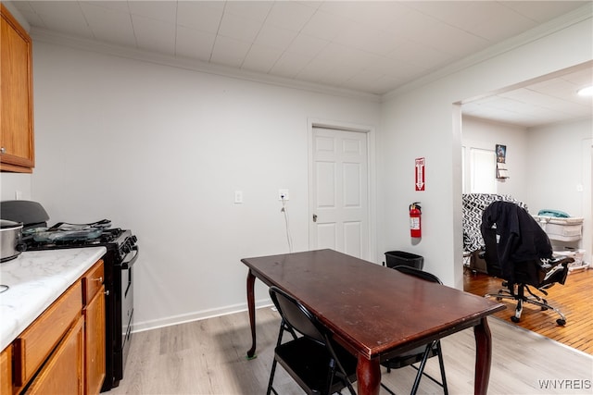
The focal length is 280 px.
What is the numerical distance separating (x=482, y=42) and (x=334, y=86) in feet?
5.01

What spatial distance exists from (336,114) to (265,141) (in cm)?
105

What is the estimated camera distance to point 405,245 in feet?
11.6

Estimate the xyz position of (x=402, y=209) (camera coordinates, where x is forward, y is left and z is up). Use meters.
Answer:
(3.58, -1.35, -0.15)

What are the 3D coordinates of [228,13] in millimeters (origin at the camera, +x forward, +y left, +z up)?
(2037, 494, 1338)

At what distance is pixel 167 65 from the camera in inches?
105

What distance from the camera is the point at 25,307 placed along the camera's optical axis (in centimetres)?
83

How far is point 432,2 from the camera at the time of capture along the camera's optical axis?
1932 millimetres

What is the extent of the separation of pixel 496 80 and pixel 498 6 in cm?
76

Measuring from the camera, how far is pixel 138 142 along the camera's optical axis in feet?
8.42

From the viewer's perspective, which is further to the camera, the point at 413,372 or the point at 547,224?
the point at 547,224

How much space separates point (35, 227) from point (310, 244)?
2.47m

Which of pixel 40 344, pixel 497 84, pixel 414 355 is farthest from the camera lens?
pixel 497 84

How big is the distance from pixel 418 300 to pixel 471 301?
24 cm

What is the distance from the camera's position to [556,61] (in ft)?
7.16

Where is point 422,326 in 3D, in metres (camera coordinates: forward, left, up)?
(1.06, -0.47, -0.49)

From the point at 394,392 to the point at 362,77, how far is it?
2976mm

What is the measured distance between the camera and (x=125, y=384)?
5.92 feet

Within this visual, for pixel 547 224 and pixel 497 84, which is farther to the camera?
pixel 547 224

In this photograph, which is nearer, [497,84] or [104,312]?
[104,312]

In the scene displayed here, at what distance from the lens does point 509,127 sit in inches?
208

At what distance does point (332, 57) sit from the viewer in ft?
8.98

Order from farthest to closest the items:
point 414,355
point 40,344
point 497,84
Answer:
1. point 497,84
2. point 414,355
3. point 40,344
